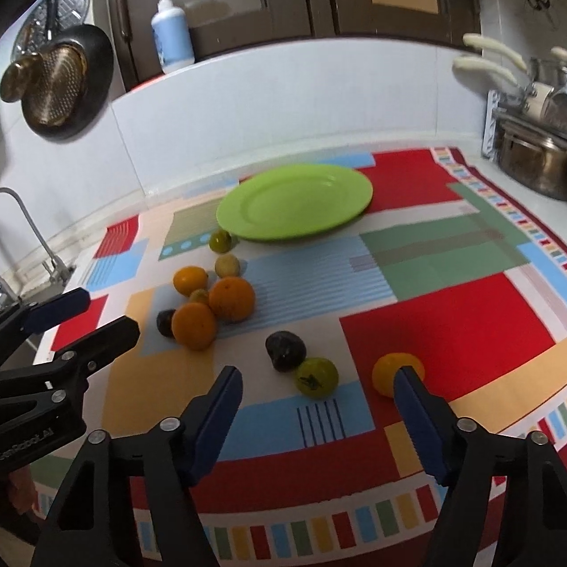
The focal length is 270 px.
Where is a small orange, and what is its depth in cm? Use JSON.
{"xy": [231, 297], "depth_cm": 22.0}
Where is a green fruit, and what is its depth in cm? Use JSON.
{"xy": [317, 375], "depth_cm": 17.2}
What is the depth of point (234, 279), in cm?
23.0
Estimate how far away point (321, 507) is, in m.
0.132
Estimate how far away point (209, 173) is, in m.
0.421
